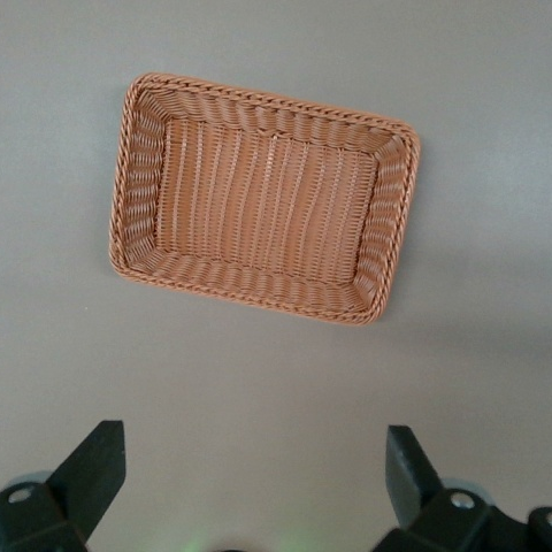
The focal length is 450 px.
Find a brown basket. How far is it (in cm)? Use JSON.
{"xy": [259, 198], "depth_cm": 57.8}
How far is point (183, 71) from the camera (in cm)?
55.5
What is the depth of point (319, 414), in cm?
63.8
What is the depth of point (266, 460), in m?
0.65
